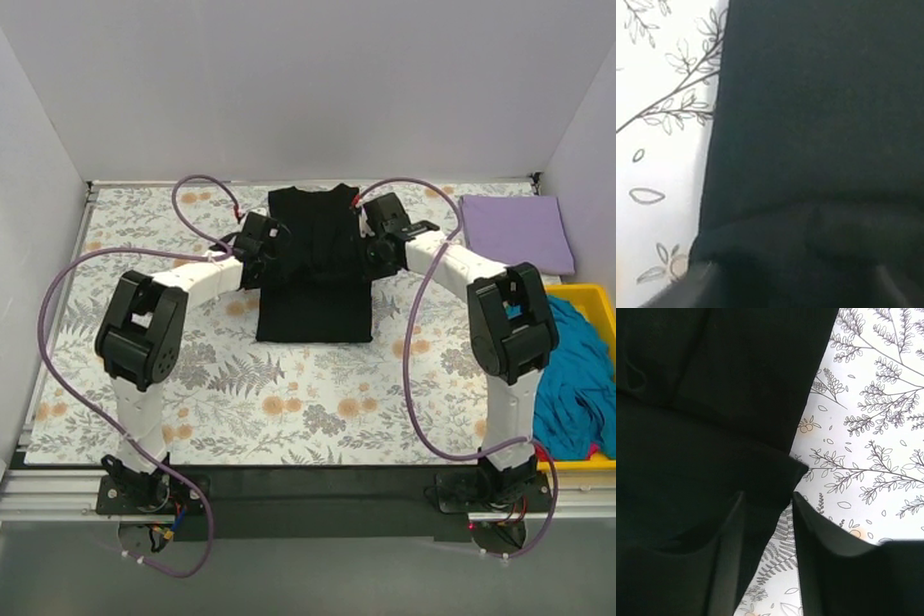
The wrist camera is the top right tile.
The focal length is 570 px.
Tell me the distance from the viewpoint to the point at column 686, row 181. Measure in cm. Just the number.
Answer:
15.8
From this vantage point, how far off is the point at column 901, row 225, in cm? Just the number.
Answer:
15.6
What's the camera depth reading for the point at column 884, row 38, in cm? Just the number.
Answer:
16.0
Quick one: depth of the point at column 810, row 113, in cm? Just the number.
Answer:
15.8
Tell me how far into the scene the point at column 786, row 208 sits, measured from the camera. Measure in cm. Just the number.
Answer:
15.9
